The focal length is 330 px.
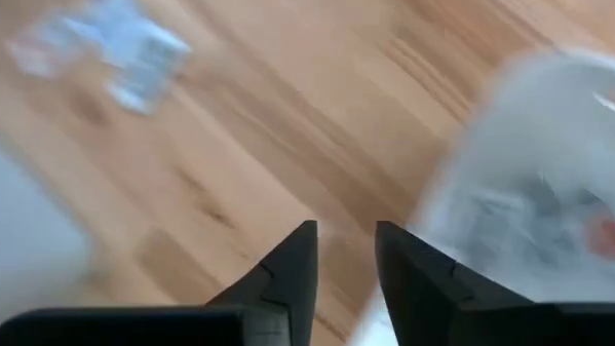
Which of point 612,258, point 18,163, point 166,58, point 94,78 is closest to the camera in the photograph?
point 612,258

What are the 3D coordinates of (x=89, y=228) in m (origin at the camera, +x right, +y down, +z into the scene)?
(-0.180, 0.046, 0.280)

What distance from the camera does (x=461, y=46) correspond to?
0.618ft

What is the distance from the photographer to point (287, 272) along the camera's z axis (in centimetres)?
7.0

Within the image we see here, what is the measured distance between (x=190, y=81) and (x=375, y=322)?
210mm

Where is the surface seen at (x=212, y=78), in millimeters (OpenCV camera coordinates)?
(-67, -66, 235)

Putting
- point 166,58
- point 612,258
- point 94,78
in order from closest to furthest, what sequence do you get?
point 612,258 < point 166,58 < point 94,78

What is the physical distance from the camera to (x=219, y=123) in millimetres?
237

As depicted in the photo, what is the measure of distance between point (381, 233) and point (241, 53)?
177 mm

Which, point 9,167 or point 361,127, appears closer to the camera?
point 361,127

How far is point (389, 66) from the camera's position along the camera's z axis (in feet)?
0.658

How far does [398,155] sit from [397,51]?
0.063 m

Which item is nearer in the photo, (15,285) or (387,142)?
(387,142)

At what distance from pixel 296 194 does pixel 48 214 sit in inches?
8.75

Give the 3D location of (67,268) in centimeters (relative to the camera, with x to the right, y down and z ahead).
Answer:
(-20.5, 8.2, 28.8)

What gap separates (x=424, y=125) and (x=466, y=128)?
24 mm

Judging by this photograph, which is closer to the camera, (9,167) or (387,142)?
(387,142)

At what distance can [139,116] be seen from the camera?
255 mm

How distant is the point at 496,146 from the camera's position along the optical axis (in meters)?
0.187

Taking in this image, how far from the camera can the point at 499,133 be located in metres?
0.186

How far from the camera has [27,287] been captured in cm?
30.3

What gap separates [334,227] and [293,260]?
0.147 meters

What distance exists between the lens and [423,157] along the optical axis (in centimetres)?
20.0
